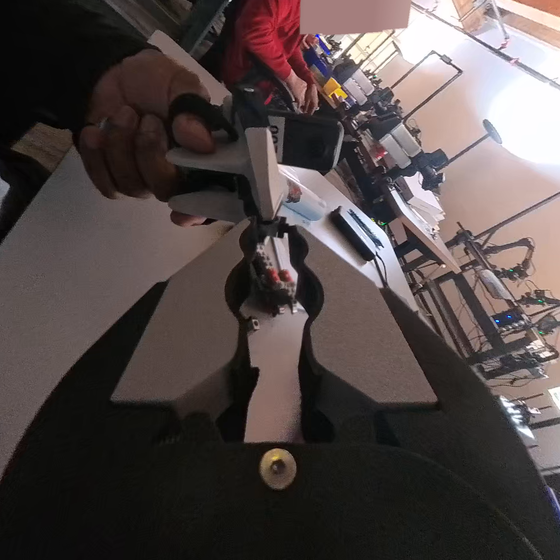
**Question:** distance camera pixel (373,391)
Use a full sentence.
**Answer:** Seen from the camera, pixel (373,391) lies at a depth of 0.07 m.

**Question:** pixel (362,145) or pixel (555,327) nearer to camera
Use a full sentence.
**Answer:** Out of pixel (362,145) and pixel (555,327), closest to the camera is pixel (362,145).

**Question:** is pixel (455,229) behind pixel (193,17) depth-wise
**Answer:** yes

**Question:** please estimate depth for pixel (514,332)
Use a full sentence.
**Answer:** The distance between the camera and pixel (514,332) comes out to 2.48 m.

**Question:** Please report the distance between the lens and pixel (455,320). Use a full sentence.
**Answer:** The distance between the camera and pixel (455,320) comes out to 3.35 m.

